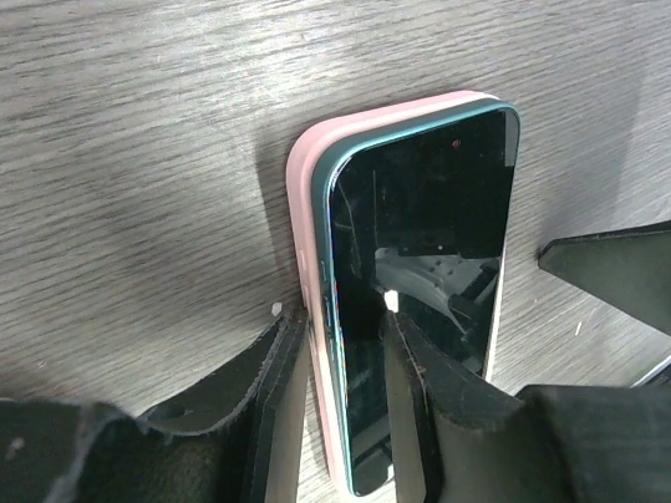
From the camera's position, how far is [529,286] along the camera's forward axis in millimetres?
217

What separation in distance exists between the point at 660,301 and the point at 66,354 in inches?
8.41

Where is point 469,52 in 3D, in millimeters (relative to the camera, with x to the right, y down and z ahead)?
(41, -61, 149)

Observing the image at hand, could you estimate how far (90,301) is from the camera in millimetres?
119

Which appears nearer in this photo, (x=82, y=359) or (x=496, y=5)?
(x=82, y=359)

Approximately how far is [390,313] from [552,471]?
0.10 metres

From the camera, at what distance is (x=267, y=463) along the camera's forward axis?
0.07 meters

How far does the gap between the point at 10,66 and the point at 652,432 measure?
0.11m

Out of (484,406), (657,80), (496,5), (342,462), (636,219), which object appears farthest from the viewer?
(636,219)

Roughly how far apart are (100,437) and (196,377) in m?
0.12

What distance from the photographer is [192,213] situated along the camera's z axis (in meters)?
0.12

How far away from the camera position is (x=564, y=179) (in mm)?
200

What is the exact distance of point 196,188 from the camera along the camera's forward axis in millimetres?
122

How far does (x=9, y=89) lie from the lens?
0.315 ft

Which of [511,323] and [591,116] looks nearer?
[591,116]

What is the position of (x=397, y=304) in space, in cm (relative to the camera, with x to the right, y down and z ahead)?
(1.9, 1.6, 15.0)

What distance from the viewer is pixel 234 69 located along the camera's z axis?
0.12 m

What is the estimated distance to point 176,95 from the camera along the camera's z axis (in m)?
0.11

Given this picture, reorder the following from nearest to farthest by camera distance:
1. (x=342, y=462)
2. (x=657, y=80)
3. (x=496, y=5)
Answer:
(x=496, y=5) → (x=342, y=462) → (x=657, y=80)

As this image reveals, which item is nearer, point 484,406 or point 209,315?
point 484,406

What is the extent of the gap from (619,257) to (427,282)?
9.6 centimetres

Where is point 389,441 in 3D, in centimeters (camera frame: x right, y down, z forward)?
(2.0, 7.1, 18.1)

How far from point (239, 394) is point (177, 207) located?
0.06 m
